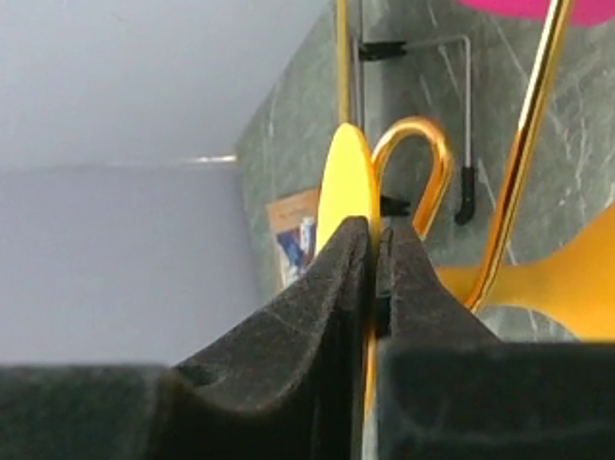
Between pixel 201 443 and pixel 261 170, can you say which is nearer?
pixel 201 443

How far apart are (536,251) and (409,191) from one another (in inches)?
6.85

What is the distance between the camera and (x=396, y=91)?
2.310 feet

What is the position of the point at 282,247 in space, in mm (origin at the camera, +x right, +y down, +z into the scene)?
(-28, 19, 945)

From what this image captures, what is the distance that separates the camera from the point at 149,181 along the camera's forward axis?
1087 mm

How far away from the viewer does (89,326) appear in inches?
38.78

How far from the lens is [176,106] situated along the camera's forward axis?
38.37 inches

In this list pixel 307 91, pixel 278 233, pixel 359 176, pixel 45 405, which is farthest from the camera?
pixel 278 233

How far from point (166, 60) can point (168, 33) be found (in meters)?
0.050

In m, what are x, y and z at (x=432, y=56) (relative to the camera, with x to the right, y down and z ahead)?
(0.109, -0.152, 0.646)

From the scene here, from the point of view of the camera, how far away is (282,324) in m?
0.095

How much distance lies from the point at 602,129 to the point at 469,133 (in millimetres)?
143

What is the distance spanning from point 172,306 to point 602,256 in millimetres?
890

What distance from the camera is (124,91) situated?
3.001 ft

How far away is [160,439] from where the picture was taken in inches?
1.35

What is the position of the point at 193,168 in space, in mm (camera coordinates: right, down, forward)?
(-161, -91, 1121)

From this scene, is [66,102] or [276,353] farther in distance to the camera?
[66,102]

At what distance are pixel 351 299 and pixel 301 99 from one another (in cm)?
80.9

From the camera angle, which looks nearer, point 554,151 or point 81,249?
point 554,151

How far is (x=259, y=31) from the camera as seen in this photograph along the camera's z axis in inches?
33.57

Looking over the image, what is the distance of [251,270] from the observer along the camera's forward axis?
1.076 meters

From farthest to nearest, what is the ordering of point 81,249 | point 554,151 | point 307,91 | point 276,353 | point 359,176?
point 81,249 → point 307,91 → point 554,151 → point 359,176 → point 276,353

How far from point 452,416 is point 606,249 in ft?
0.538
